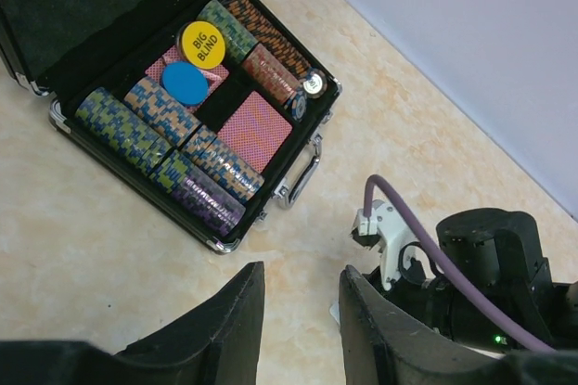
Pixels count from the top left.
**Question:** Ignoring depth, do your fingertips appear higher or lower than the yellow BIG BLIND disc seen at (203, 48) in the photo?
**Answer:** lower

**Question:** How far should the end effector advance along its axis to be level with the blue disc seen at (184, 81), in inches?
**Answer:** roughly 12.3 inches

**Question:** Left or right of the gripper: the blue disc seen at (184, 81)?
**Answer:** left

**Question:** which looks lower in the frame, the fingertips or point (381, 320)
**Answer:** point (381, 320)

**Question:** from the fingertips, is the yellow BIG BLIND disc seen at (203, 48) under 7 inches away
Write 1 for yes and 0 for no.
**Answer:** 0

